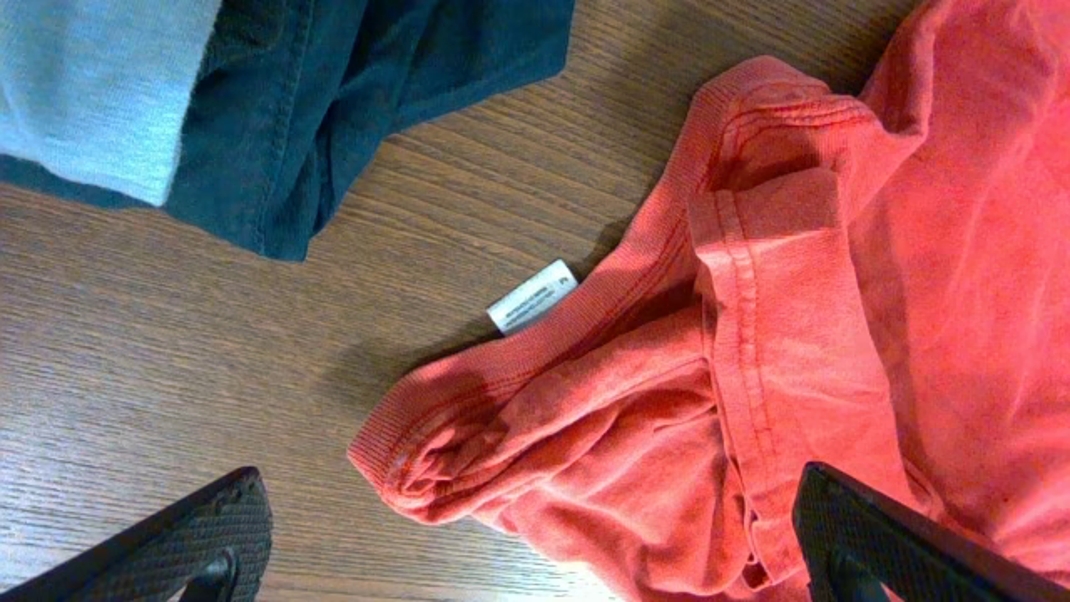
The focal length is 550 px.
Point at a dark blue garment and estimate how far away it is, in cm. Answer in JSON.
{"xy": [328, 72], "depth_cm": 13.8}
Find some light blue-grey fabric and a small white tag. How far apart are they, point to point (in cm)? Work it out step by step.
Light blue-grey fabric: pixel (97, 56), depth ~ 9.8 cm
Small white tag: pixel (537, 295), depth ~ 20.0 cm
Gap in the image plane ~ 9.0 cm
Depth gap = 20.0 - 9.8 = 10.2 cm
Total distance = sqrt(gap in the image plane**2 + depth gap**2) = sqrt(9.0**2 + 10.2**2) = 13.6 cm
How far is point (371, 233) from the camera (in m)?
0.182
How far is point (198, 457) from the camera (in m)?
0.192
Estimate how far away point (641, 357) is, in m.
0.191
